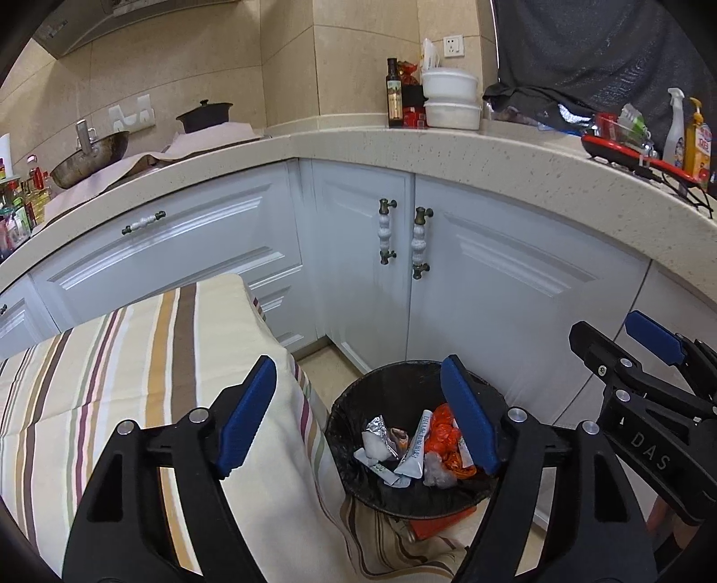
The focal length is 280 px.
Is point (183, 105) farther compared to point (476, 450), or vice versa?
point (183, 105)

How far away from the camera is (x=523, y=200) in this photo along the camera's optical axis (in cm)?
23.5

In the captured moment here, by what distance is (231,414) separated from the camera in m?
0.07

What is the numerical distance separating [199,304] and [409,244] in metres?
0.33

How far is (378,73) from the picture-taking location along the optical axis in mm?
708

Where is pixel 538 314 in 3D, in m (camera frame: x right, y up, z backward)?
(0.224, -0.031, -0.295)

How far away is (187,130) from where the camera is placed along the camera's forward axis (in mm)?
640

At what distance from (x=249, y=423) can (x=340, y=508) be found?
0.28 meters

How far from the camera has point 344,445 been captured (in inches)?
14.57

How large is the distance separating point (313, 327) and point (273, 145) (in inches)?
24.13

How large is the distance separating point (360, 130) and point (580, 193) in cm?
33.6

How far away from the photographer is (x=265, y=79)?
0.87 metres

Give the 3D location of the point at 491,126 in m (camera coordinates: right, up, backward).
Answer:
(0.410, 0.511, -0.683)

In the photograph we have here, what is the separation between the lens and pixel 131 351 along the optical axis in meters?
0.25

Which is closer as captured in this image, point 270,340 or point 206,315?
point 270,340

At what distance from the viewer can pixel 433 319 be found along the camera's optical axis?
473 millimetres

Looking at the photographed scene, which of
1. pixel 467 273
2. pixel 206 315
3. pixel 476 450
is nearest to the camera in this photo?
pixel 476 450

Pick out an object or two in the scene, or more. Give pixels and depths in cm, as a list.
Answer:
- striped cloth (135, 359): 23.8 cm
- bench (448, 148): 28.1 cm
- white packet (415, 453): 36.0 cm
- shiny foil wrapper (375, 426): 42.8 cm
